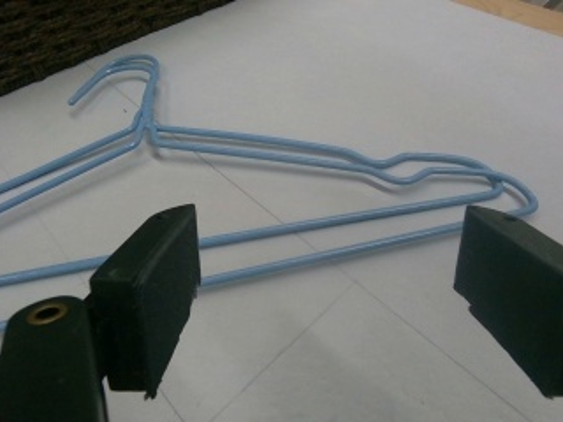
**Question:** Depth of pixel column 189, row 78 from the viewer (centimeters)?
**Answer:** Looks like 29.4 centimeters.

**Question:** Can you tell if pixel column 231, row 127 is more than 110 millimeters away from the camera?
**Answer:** yes

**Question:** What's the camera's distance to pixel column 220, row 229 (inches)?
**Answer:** I'd estimate 8.0 inches.

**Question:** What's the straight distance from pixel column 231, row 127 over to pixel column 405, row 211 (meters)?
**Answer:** They're about 0.125 meters apart.

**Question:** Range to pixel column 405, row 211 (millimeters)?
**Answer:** Approximately 203 millimeters.

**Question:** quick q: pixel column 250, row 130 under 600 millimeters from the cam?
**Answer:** yes

